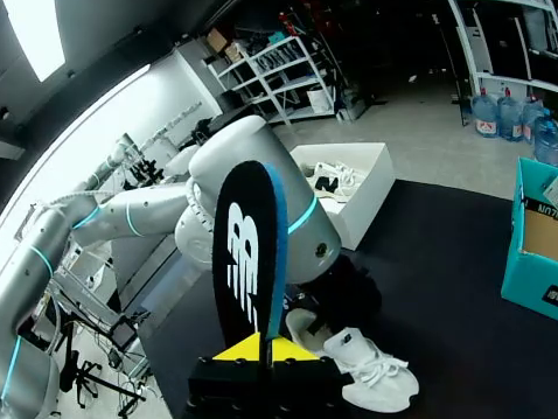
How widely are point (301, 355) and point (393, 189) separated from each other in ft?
2.387

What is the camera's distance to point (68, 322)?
4.337 feet

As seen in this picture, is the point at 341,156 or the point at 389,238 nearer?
the point at 389,238

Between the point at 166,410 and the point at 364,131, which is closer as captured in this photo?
the point at 166,410

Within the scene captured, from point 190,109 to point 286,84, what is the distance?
5.408 ft

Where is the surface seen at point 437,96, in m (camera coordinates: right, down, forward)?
(2.232, -1.695, 2.692)

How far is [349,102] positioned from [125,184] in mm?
3622

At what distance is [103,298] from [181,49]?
4.667 metres

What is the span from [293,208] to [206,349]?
0.576 meters

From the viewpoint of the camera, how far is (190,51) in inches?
160.29

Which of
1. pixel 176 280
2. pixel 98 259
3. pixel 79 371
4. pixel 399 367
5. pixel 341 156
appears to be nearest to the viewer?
pixel 399 367

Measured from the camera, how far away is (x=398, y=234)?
586mm

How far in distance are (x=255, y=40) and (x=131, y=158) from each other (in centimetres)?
290.6

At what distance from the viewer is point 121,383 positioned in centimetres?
155.2

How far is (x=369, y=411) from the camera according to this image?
308 mm

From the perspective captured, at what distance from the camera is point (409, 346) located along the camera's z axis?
14.64 inches

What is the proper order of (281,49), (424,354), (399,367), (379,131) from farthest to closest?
(281,49)
(379,131)
(424,354)
(399,367)

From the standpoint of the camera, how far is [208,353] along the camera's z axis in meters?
0.583

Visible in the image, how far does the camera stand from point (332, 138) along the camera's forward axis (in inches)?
119.95

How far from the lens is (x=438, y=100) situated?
8.435 ft

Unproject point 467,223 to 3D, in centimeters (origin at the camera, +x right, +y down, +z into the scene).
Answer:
(48.2, 1.6, 49.2)

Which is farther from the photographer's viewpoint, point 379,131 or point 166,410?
point 379,131

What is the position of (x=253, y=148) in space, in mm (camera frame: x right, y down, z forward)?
(-22, -56, 220)
